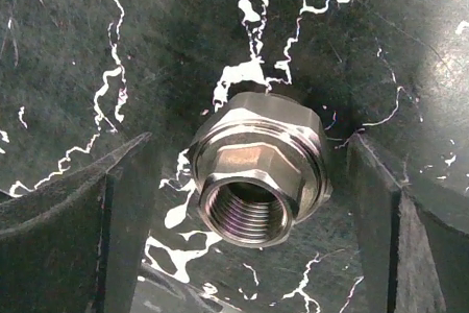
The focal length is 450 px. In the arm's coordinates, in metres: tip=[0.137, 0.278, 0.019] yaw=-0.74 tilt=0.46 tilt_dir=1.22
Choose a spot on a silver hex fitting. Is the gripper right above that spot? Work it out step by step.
Silver hex fitting: at (257, 149)
Going straight down, the gripper lands at: (252, 144)
Offset right in the image ≈ 0.006 m
Offset up in the image ≈ 0.011 m
Image right, in the arm's axes = (cos(yaw), sin(yaw)) = (cos(-0.74), sin(-0.74)) = (0.738, -0.674)
Image up, in the arm's axes = (-sin(yaw), cos(yaw)) = (0.674, 0.738)
Move = offset right · image right + offset up · image up = 0.006 · (0.738, -0.674) + 0.011 · (0.674, 0.738) = (0.012, 0.004) m
New position = tip + move = (0.137, 0.278) + (0.012, 0.004) = (0.149, 0.282) m
Distance to move = √(0.012² + 0.004²) = 0.013 m
Lined up (within 0.02 m)? 0.013 < 0.02, so yes
